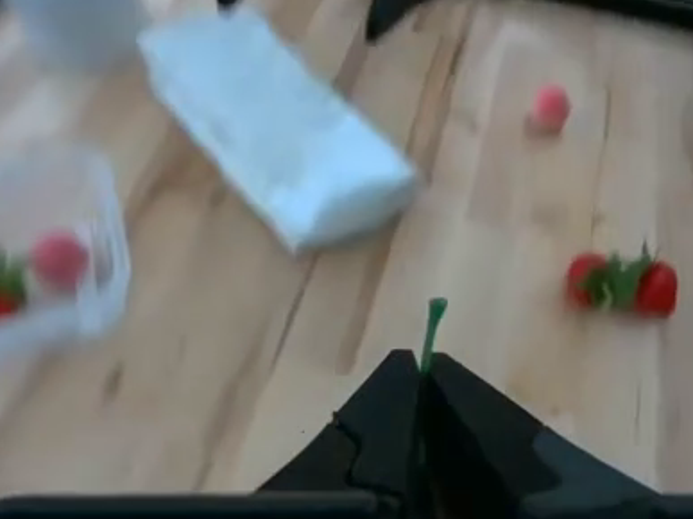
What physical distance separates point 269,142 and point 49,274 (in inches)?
6.42

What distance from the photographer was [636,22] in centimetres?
54.7

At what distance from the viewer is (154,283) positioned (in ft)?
1.205

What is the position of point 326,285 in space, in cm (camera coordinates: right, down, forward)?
(-1.2, 1.7, 37.0)

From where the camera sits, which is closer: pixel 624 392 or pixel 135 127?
pixel 624 392

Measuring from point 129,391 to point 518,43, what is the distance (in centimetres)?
43.1

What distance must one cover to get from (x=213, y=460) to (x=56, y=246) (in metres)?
0.159

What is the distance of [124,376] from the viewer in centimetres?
33.1

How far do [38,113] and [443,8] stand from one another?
36.3cm

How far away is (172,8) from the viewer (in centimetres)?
53.1

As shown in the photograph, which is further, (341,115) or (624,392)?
(341,115)

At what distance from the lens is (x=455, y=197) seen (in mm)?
416

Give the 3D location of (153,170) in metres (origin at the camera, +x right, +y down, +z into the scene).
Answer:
(-0.138, -0.063, 0.420)

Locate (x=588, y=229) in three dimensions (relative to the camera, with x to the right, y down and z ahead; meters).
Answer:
(0.171, -0.021, 0.403)

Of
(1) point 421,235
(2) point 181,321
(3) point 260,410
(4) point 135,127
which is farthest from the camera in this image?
(4) point 135,127

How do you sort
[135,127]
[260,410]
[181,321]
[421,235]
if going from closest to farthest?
[260,410], [181,321], [421,235], [135,127]

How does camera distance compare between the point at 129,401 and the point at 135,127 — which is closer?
the point at 129,401

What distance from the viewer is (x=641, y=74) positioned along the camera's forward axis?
50.4 centimetres

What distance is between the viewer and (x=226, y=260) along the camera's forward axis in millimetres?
379

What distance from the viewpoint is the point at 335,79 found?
19.05 inches

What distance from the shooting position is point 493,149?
17.49 inches

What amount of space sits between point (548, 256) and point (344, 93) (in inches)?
8.25

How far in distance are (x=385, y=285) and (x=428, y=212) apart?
6.9 centimetres
